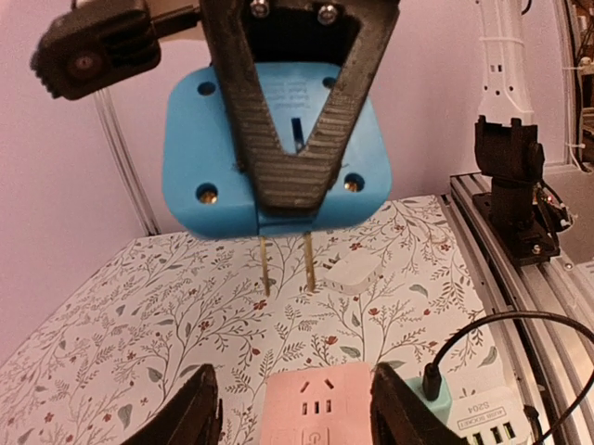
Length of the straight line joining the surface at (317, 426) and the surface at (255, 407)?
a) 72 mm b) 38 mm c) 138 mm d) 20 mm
c
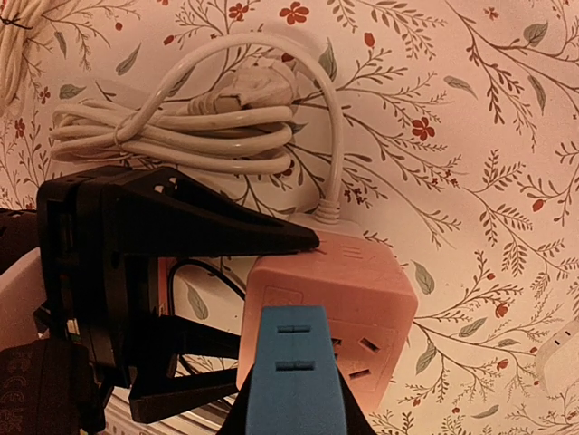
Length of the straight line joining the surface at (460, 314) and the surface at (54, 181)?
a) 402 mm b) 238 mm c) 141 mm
b
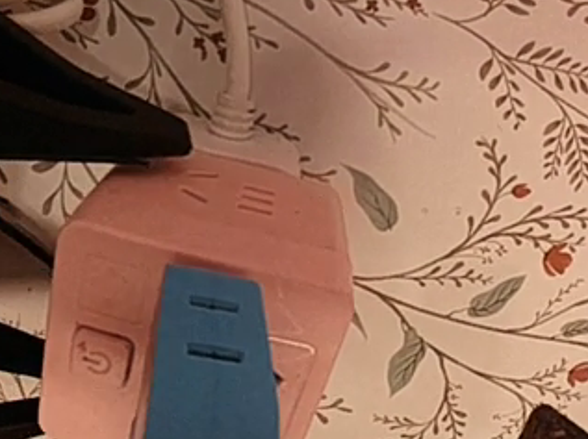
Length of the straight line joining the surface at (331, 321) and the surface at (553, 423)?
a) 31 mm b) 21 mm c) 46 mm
c
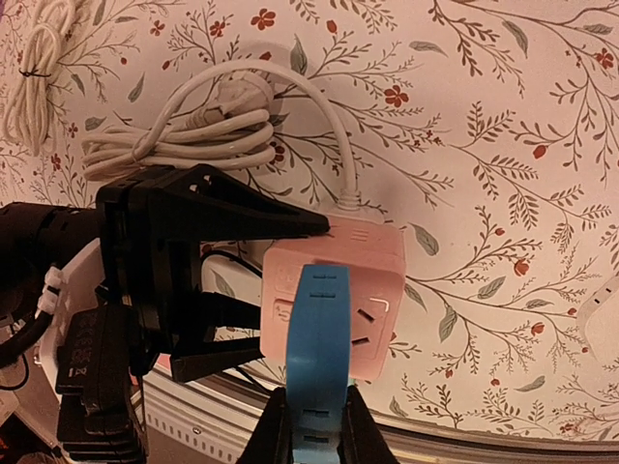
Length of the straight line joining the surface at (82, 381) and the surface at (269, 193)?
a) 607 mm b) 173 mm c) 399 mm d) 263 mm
b
